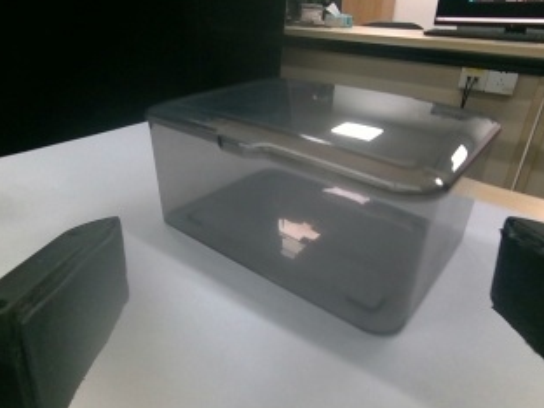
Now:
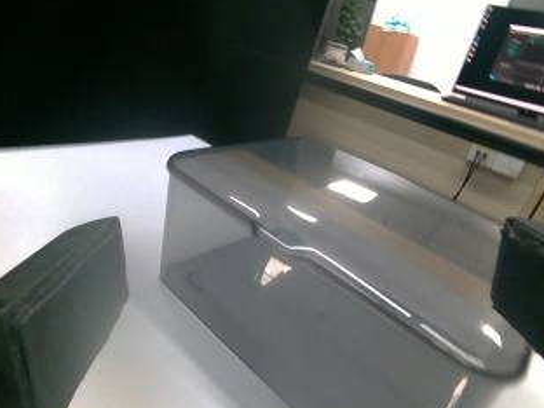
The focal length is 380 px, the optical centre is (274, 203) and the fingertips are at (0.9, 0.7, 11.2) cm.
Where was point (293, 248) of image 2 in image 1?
[253, 146]
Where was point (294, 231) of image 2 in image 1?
[256, 136]
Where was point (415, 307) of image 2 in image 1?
[352, 163]
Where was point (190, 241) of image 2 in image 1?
[185, 183]
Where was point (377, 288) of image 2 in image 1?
[321, 158]
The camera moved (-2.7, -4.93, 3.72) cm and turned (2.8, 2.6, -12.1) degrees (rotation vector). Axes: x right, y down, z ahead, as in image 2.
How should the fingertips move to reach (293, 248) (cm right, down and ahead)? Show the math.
Match in image 1: (253, 146)
Lens distortion: small
With the camera's turn undone = (253, 146) rotated by (-2.8, -2.6, 12.1) degrees = (246, 160)
Disparity in y = 160 - 248 = -88 px
Pixels from centre = 160 - 203 = -43 px
Depth = (focal length · move down - pixels from centre · move ahead) / disparity = (380 · (-4.93) - (-43) · 3.72) / (-88) = (-1873.4 - (-159.96)) / (-88) = -1713.44 / (-88) = 19.5 cm
Right of the camera = (x - centre x) · depth / focal length = (293 - 274) · 19.5 / 380 = 1.0 cm
Down from the camera = (y - centre y) · depth / focal length = (248 - 203) · 19.5 / 380 = 2.3 cm
Offset = (right, down, depth) - fingertips = (1.0, 2.3, 19.5) - (0.9, 0.7, 11.2) = (0.1, 1.6, 8.3) cm
Would the fingertips close on that exact spot? no
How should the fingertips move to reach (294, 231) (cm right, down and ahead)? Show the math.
Match in image 1: (256, 136)
Lens distortion: small
With the camera's turn undone = (256, 136) rotated by (-2.8, -2.6, 12.1) degrees = (251, 151)
Disparity in y = 151 - 231 = -80 px
Pixels from centre = 151 - 203 = -52 px
Depth = (focal length · move down - pixels from centre · move ahead) / disparity = (380 · (-4.93) - (-52) · 3.72) / (-80) = (-1873.4 - (-193.44)) / (-80) = -1679.96 / (-80) = 21.0 cm
Right of the camera = (x - centre x) · depth / focal length = (294 - 274) · 21.0 / 380 = 1.1 cm
Down from the camera = (y - centre y) · depth / focal length = (231 - 203) · 21.0 / 380 = 1.5 cm
Offset = (right, down, depth) - fingertips = (1.1, 1.5, 21.0) - (0.9, 0.7, 11.2) = (0.2, 0.8, 9.8) cm
Would the fingertips close on that exact spot? no
